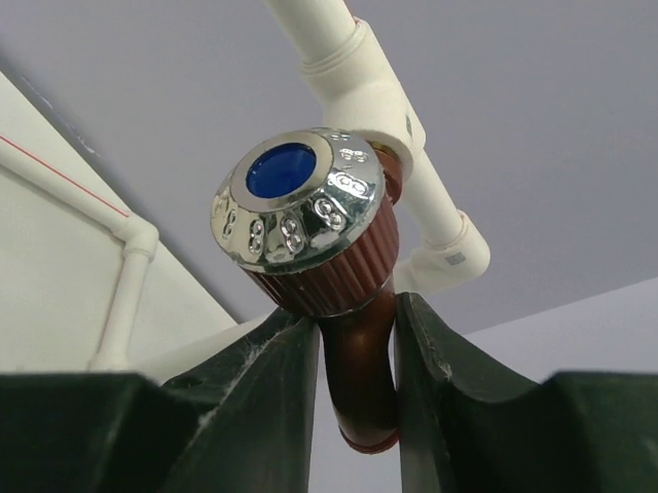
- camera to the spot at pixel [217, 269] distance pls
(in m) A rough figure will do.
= 0.62
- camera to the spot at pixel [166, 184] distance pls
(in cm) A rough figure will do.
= 55
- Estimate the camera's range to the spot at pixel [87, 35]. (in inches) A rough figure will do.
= 18
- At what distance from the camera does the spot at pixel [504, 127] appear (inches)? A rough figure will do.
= 18
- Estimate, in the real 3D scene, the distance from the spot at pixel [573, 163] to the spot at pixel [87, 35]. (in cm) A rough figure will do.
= 53
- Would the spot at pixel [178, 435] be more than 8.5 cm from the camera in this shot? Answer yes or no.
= no
